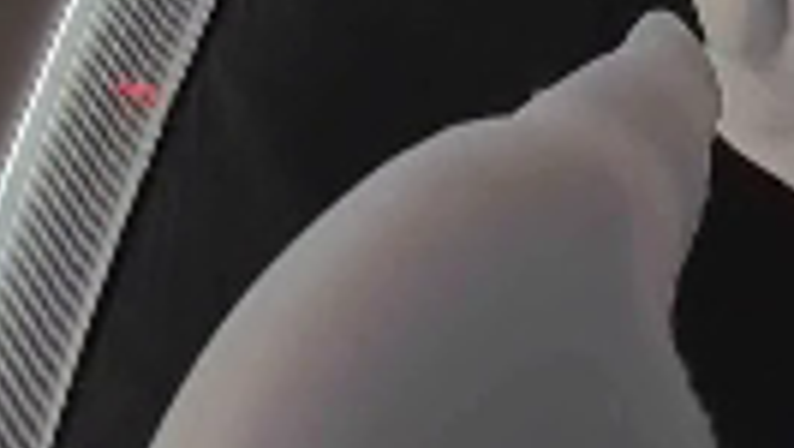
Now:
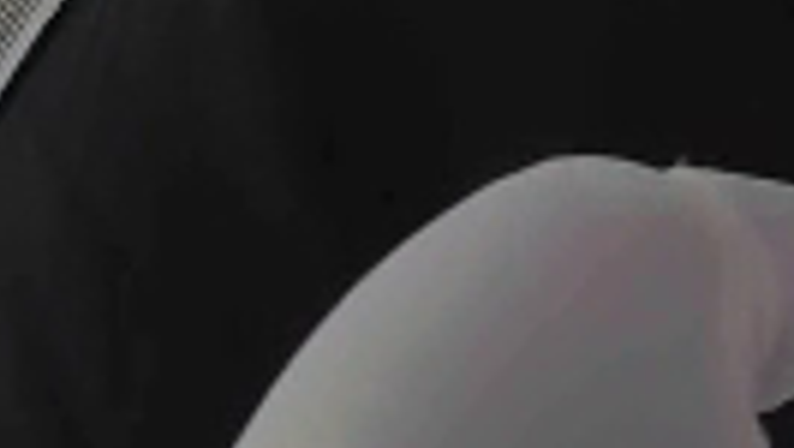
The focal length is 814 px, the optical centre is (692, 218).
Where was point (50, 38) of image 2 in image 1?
[120, 267]
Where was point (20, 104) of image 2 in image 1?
[105, 337]
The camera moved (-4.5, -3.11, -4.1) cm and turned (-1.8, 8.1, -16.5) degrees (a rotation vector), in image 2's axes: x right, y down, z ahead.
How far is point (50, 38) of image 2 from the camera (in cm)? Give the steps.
Match in image 1: (120, 267)
Lens distortion: too large to triangulate
Estimated depth ≈ 98.8 cm
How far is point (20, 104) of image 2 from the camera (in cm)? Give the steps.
Match in image 1: (105, 337)
Lens distortion: too large to triangulate
Estimated depth ≈ 95.4 cm
